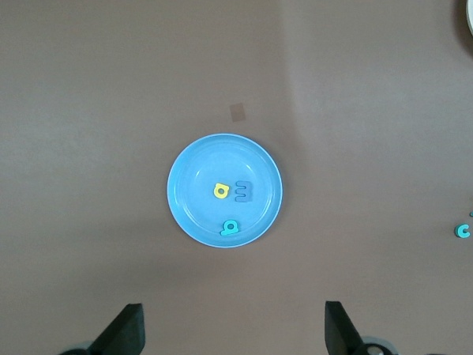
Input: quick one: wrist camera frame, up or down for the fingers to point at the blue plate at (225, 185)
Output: up
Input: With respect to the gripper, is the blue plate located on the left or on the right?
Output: left
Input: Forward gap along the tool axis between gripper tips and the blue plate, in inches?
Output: around 15.0 in
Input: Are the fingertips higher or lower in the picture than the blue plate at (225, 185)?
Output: lower
